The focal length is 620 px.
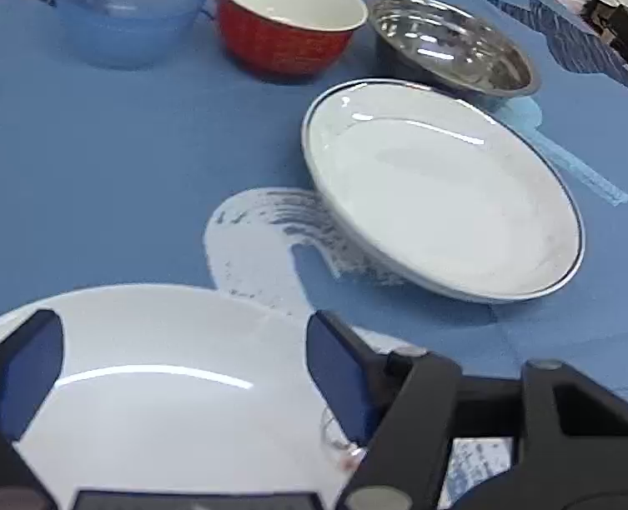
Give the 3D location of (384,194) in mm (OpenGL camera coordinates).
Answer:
(41, 34, -353)

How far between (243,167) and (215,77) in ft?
0.294

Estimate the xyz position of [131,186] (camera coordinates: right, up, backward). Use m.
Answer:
(-0.092, 0.034, -0.304)

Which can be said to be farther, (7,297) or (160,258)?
(160,258)

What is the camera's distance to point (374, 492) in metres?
0.068

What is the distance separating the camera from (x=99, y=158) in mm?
310

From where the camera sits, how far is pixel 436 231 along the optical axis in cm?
34.7

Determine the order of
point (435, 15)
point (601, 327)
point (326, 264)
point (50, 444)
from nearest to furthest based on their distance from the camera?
point (50, 444), point (326, 264), point (601, 327), point (435, 15)

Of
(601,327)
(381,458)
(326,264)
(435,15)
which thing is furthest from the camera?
(435,15)

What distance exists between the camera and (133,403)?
8.47 inches

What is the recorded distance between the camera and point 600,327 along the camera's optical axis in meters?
0.343

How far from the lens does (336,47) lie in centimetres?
38.9

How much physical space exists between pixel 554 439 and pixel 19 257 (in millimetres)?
240

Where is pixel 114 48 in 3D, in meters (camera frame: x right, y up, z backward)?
(-0.121, 0.126, -0.353)

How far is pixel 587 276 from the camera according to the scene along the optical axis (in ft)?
1.215

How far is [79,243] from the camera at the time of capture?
10.62 inches

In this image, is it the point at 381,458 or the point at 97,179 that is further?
the point at 97,179

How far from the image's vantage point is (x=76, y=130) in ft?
1.046

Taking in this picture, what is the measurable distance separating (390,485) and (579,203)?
40.6cm

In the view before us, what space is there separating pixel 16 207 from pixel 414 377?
0.774 feet

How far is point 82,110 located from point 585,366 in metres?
0.318

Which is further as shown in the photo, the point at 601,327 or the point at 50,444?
the point at 601,327

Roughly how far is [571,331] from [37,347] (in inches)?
11.64
